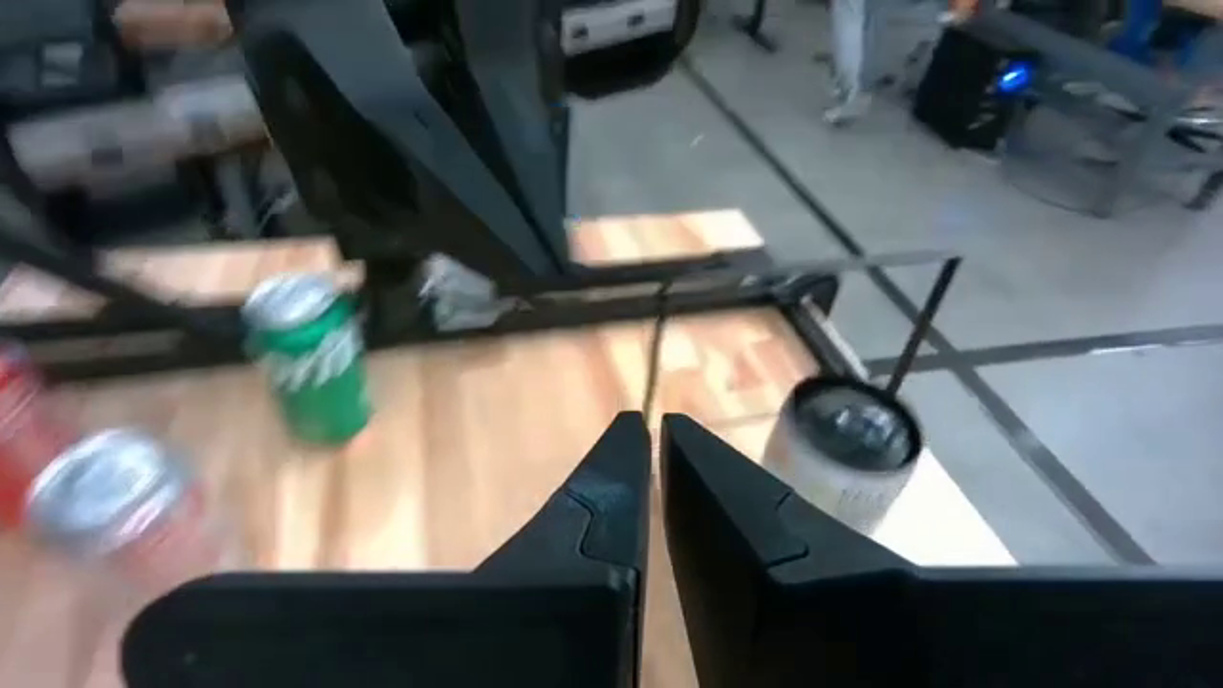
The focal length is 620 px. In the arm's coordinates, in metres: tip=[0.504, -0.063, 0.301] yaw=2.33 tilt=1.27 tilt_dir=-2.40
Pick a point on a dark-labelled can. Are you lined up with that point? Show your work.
Dark-labelled can: at (843, 450)
Where the gripper would land if lowered straight down: below the image
Error right in the image ≈ 0.083 m
Error up in the image ≈ 0.086 m
Image right, in the arm's axes = (cos(yaw), sin(yaw)) = (cos(2.33), sin(2.33)) = (-0.688, 0.725)
Image up, in the arm's axes = (-sin(yaw), cos(yaw)) = (-0.725, -0.688)
Move = error right × image right + error up × image up = 0.083 × (-0.688, 0.725) + 0.086 × (-0.725, -0.688) = (-0.119, 0.001) m
Goal = tip + move = (0.504, -0.063) + (-0.119, 0.001) = (0.385, -0.062) m
Distance to move = √((-0.119)² + 0.001²) = 0.119 m
Lined up (within 0.02 m)? 0.119 ≥ 0.02, so no
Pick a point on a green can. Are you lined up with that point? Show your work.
Green can: at (308, 344)
Where the gripper would land if lowered straight down: below the image
Error right in the image ≈ -0.197 m
Error up in the image ≈ 0.238 m
Image right, in the arm's axes = (cos(yaw), sin(yaw)) = (cos(2.33), sin(2.33)) = (-0.688, 0.725)
Image up, in the arm's axes = (-sin(yaw), cos(yaw)) = (-0.725, -0.688)
Move = error right × image right + error up × image up = -0.197 × (-0.688, 0.725) + 0.238 × (-0.725, -0.688) = (-0.037, -0.307) m
Goal = tip + move = (0.504, -0.063) + (-0.037, -0.307) = (0.467, -0.370) m
Distance to move = √((-0.037)² + (-0.307)²) = 0.309 m
Lined up (within 0.02 m)? 0.309 ≥ 0.02, so no
